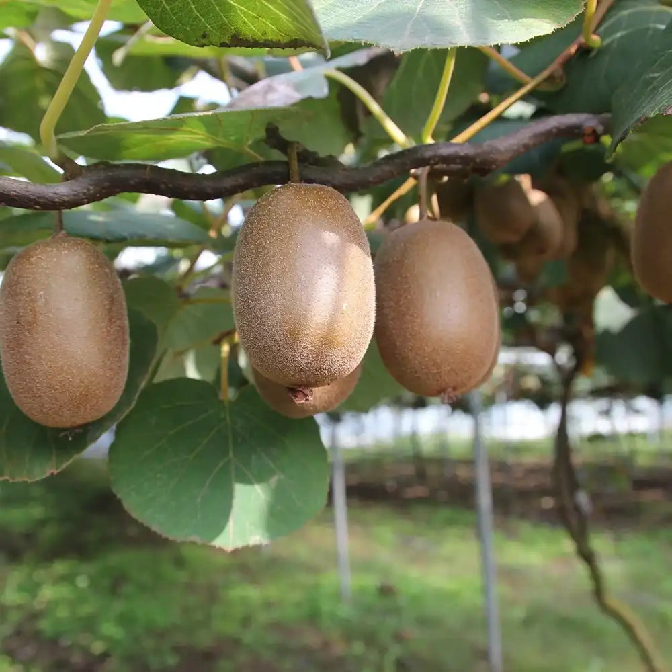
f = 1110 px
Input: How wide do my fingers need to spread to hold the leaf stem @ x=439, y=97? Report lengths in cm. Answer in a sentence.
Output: The width of the leaf stem @ x=439, y=97 is 0.3 cm.
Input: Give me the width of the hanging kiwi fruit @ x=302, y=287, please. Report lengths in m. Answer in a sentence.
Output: To fit around the hanging kiwi fruit @ x=302, y=287, the fingers should spread 0.044 m.
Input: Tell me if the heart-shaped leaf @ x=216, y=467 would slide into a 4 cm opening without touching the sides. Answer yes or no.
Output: no
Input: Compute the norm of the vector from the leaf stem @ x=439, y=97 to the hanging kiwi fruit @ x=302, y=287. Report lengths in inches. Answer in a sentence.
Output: Taking depth into account, the leaf stem @ x=439, y=97 and the hanging kiwi fruit @ x=302, y=287 are 4.6 in apart.
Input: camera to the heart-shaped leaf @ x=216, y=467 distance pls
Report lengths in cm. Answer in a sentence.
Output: Seen from the camera, the heart-shaped leaf @ x=216, y=467 lies at a depth of 44.7 cm.
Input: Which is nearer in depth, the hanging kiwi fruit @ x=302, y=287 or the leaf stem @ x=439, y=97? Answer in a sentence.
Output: Of the hanging kiwi fruit @ x=302, y=287 and the leaf stem @ x=439, y=97, the camera is closer to the hanging kiwi fruit.
